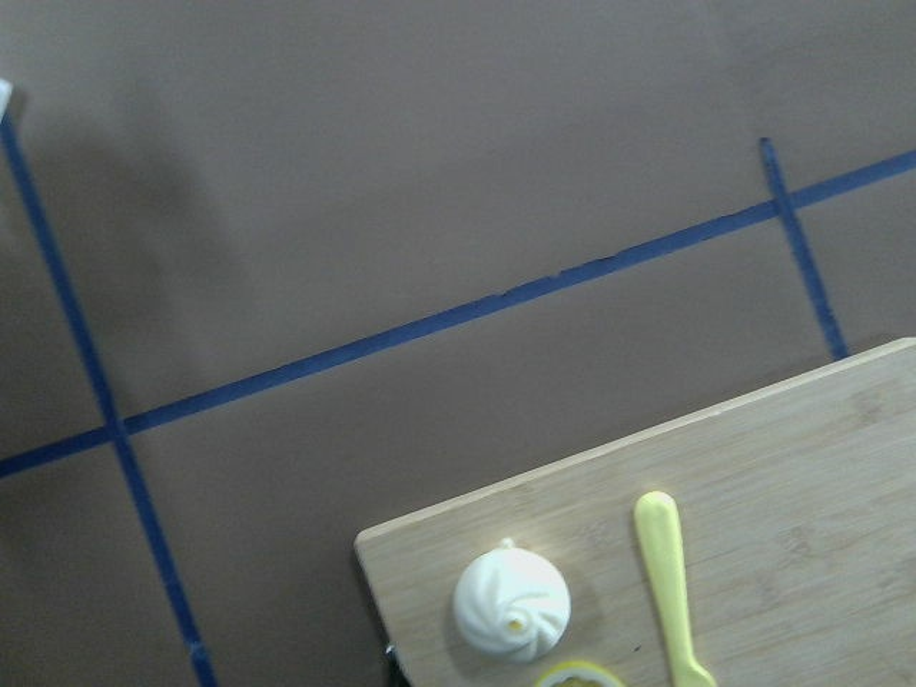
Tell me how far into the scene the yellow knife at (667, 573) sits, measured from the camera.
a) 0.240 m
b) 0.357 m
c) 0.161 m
b)
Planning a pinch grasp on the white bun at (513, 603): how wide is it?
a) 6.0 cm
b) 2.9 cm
a)
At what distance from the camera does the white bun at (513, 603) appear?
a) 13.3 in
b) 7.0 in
a)
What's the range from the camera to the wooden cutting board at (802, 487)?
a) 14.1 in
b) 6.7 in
a)
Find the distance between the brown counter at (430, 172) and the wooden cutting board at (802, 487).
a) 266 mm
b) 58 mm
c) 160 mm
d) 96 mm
a)
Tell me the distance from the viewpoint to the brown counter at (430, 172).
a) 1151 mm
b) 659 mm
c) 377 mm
c)
